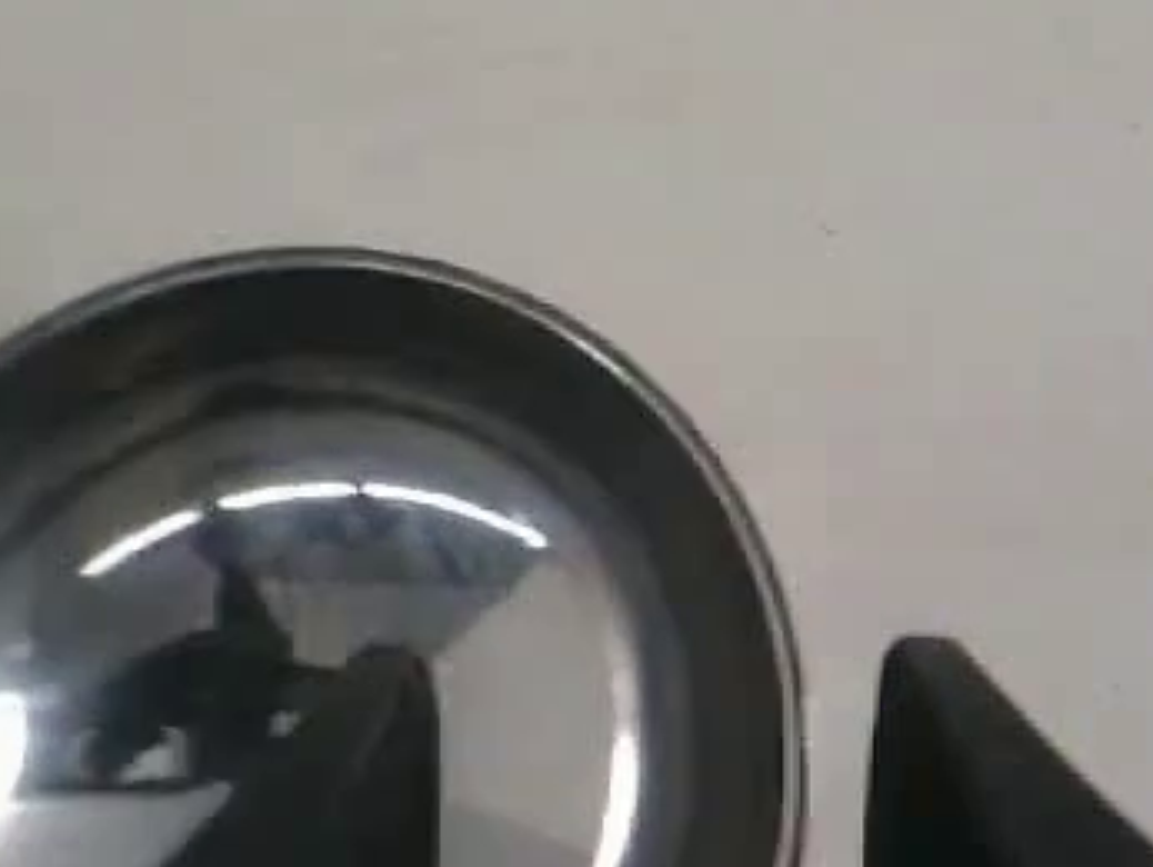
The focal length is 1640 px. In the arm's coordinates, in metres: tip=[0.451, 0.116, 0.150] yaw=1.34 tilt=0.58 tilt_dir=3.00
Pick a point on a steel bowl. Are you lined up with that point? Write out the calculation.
Steel bowl: pixel (264, 695)
Spot straight below the gripper: (689, 726)
Offset right in the picture ≈ -0.069 m
Offset up in the picture ≈ 0.003 m
Picture right, in the arm's axes = (cos(yaw), sin(yaw)) = (cos(1.34), sin(1.34)) = (0.229, 0.973)
Picture up, in the arm's axes = (-sin(yaw), cos(yaw)) = (-0.973, 0.229)
Move = offset right · picture right + offset up · picture up = -0.069 · (0.229, 0.973) + 0.003 · (-0.973, 0.229) = (-0.019, -0.066) m
Target = tip + move = (0.451, 0.116) + (-0.019, -0.066) = (0.432, 0.050) m
Length of the move = √((-0.019)² + (-0.066)²) = 0.069 m
Lined up (within 0.02 m)? 0.069 ≥ 0.02, so no
